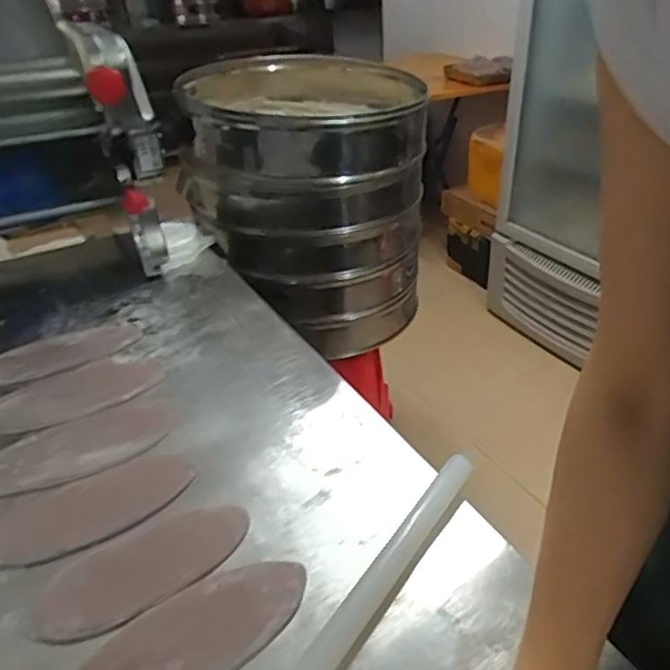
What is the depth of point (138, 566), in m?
0.536
